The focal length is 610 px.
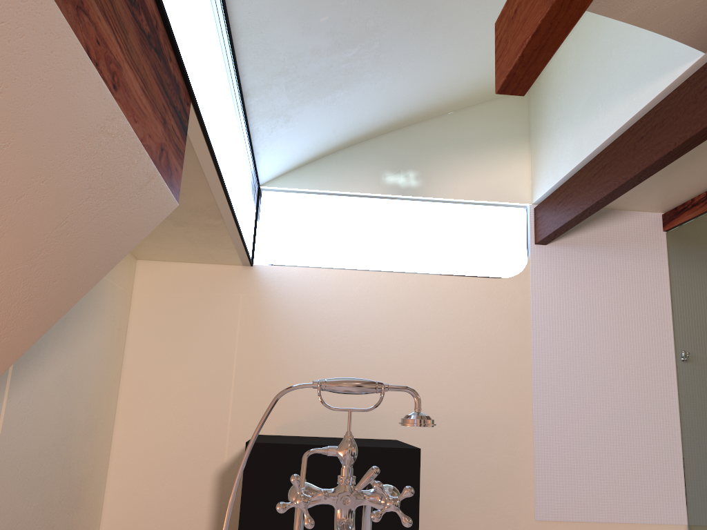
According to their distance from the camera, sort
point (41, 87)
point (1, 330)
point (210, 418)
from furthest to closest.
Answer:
point (210, 418) → point (1, 330) → point (41, 87)

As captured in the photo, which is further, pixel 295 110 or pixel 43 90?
pixel 295 110

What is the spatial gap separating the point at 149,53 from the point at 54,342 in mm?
1960

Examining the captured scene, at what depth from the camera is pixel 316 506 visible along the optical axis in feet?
9.85

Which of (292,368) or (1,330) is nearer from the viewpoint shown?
(1,330)

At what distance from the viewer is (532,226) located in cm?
460

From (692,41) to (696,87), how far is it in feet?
1.03

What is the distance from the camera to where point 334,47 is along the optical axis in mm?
3226

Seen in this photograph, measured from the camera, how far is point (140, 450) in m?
4.03

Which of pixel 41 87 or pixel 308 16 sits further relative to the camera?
pixel 308 16

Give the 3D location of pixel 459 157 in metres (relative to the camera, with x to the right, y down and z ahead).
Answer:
(0.81, -1.01, 4.69)

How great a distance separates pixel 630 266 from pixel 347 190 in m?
2.19

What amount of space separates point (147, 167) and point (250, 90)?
180cm

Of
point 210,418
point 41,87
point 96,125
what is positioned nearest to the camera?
point 41,87

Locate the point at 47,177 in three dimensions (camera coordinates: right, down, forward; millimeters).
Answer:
(-624, -229, 1246)

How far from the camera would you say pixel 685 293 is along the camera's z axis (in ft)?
14.3

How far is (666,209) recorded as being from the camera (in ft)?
15.2

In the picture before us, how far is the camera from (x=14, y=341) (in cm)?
165

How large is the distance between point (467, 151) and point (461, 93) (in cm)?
44

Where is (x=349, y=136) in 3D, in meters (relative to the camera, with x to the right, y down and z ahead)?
(-0.03, -1.11, 4.46)

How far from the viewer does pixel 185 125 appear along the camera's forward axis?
1932 mm

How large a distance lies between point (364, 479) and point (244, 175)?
3.05 meters

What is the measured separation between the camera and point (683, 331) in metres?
4.36
